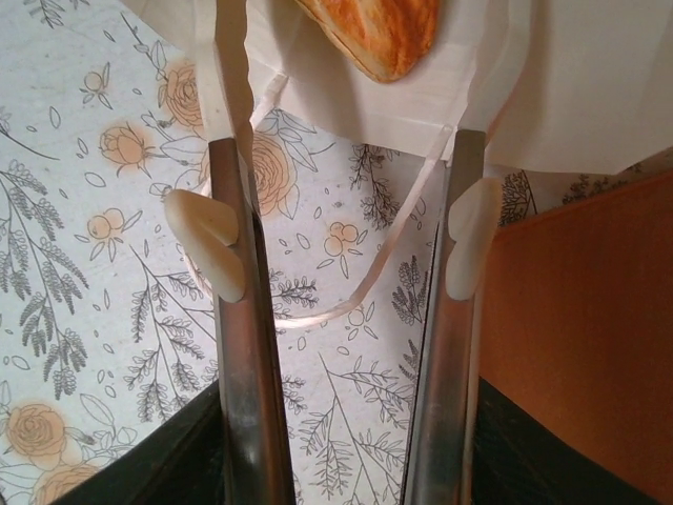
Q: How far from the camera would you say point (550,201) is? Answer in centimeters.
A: 19.9
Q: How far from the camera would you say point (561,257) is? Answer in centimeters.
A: 20.0
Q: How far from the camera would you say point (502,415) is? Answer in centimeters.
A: 7.0
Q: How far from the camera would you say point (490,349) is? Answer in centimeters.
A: 20.3
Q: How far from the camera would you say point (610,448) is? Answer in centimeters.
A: 21.5
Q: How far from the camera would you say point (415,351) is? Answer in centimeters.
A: 20.4
